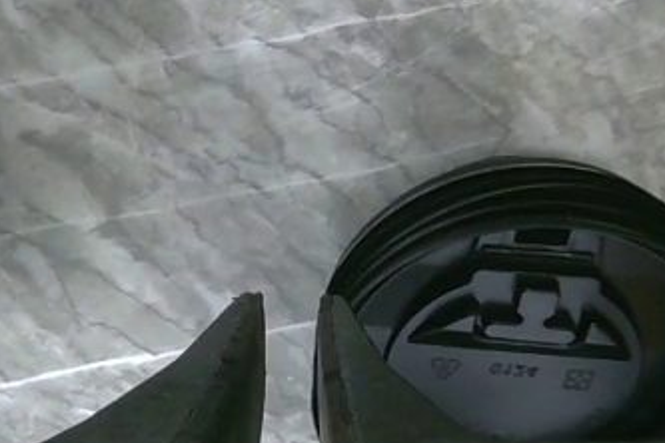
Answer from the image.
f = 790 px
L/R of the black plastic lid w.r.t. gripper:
Right
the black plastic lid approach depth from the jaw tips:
0.7 inches
